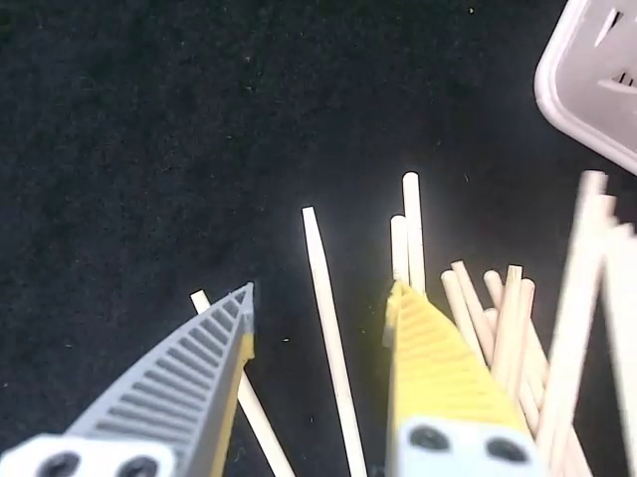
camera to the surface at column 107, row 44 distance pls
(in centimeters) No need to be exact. 16
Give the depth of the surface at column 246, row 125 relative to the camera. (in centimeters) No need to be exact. 17
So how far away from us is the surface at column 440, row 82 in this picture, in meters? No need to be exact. 0.18
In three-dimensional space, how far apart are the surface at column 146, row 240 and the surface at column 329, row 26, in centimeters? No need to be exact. 10
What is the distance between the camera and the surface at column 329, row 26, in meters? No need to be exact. 0.17
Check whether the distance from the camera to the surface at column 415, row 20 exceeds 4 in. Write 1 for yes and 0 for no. 1
